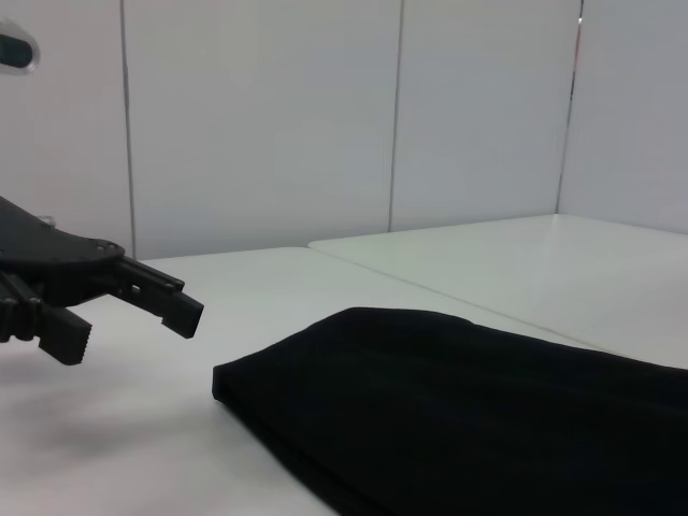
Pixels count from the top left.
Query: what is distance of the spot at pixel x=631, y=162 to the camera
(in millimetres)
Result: 1128
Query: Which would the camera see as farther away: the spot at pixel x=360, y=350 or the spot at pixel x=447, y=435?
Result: spot at pixel x=360, y=350
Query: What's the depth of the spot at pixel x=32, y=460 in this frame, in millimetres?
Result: 355
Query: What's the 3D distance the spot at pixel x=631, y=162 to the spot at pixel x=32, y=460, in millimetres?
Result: 1048
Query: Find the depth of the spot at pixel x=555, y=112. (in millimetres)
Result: 1180
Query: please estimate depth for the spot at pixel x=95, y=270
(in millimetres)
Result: 387
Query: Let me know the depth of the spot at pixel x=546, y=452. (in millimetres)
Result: 359
